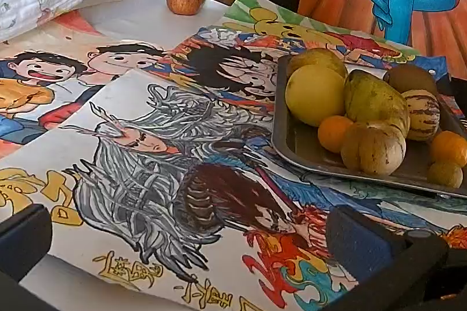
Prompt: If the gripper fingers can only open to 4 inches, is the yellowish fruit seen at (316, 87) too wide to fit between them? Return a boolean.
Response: False

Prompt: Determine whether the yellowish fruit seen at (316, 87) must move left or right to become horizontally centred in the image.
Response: left

